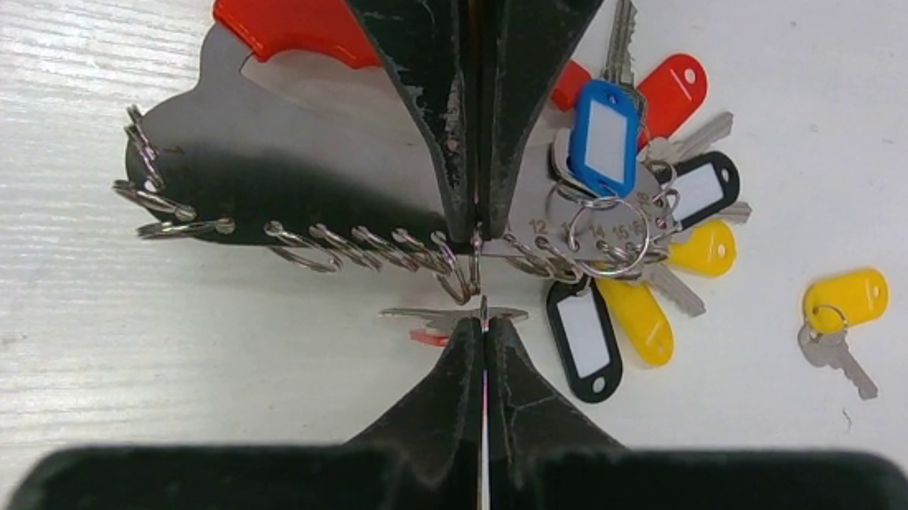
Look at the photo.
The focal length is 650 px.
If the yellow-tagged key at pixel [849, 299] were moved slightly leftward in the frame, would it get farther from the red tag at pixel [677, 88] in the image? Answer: no
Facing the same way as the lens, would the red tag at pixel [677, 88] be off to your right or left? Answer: right
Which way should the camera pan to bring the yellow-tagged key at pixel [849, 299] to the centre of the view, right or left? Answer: right
